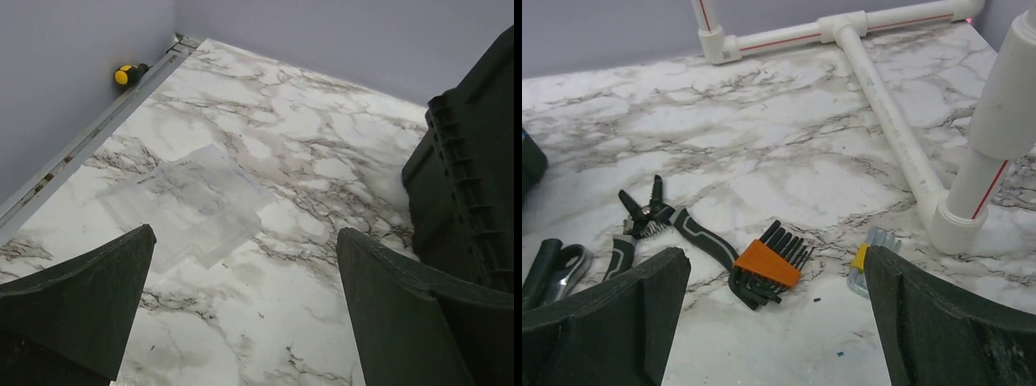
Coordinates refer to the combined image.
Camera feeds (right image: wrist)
Question: What is the current distance between the fingertips and the steel wrench at pixel (560, 267)? Round it. Use a full sentence.
Answer: The steel wrench at pixel (560, 267) is located 25 cm from the end effector's fingertips.

Question: sideways offset the white PVC pipe at pixel (892, 112) vs gripper
Round it. Use a full sentence.
Answer: Taken left-right from the claw, the white PVC pipe at pixel (892, 112) is located 11 cm right.

Question: Along the tool's pointing axis, how far past the tip is the white PVC pipe at pixel (892, 112)? Round it. Use a full sentence.
Answer: The white PVC pipe at pixel (892, 112) lies ahead of the gripper tips, along the gripper axis, by 22 cm.

